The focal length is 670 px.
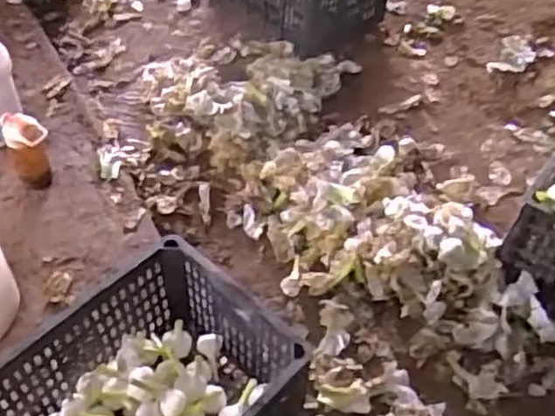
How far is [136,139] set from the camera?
1.521 meters

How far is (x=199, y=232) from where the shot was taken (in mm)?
1399

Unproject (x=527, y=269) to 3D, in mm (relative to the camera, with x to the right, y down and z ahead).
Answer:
(436, 109, 1281)

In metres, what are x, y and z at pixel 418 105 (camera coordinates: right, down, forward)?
(0.317, -0.237, 1.615)

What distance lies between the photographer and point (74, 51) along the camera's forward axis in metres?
1.686

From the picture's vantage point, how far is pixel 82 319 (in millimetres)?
969

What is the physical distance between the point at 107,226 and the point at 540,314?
0.801 m

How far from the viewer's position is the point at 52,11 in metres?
1.770

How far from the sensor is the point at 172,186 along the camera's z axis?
4.778 feet

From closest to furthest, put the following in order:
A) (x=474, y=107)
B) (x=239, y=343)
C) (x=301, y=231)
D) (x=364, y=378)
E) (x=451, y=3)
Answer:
(x=239, y=343) → (x=364, y=378) → (x=301, y=231) → (x=474, y=107) → (x=451, y=3)

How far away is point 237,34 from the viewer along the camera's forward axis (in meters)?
1.698

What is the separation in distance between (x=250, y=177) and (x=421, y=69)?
1.737 ft

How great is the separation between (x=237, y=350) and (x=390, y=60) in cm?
91.0

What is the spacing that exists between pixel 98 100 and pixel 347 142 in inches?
23.70

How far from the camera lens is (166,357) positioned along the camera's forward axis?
1.067 m

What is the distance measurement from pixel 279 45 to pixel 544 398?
962 millimetres

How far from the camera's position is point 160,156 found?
1.501 m

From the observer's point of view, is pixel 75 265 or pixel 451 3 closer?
pixel 75 265

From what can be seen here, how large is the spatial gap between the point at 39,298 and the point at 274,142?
606 mm

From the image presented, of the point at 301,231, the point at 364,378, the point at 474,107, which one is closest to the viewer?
the point at 364,378

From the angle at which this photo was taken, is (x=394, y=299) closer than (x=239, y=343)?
No

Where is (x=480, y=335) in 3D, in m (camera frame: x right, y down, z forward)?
(0.348, 0.223, 1.252)

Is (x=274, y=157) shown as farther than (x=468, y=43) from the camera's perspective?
No
